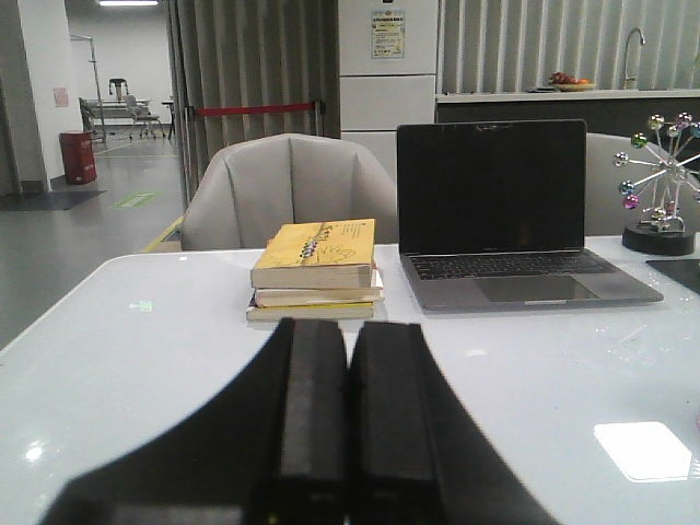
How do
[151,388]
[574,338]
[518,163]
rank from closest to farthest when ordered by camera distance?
1. [151,388]
2. [574,338]
3. [518,163]

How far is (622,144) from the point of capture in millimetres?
1128

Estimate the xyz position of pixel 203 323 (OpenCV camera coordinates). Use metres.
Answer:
(-0.175, 0.101, 0.641)

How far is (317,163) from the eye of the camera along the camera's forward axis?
118.3 centimetres

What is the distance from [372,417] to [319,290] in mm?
562

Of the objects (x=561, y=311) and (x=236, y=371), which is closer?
(x=236, y=371)

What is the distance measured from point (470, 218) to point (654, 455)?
0.48m

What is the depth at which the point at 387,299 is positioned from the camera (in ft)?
2.30

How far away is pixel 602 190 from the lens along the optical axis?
3.740 feet

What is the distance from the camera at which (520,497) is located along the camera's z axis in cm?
6.9

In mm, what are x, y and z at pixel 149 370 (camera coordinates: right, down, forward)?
(-201, 131, 538)

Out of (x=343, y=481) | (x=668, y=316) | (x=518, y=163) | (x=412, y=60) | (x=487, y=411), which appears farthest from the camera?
(x=412, y=60)

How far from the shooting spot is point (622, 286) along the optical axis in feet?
2.31

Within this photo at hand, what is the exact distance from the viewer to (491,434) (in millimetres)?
430

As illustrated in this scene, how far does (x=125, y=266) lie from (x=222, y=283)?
0.19 meters

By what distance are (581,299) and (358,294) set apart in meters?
0.28

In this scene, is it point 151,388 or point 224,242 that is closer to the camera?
point 151,388

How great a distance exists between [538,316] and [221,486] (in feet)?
2.06

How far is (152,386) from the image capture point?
1.673ft

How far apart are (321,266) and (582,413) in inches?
12.34

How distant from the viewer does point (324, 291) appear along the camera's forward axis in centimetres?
64.1

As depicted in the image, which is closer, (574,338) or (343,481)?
(343,481)

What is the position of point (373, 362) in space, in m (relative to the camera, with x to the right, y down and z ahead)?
(0.004, 0.022, 0.097)
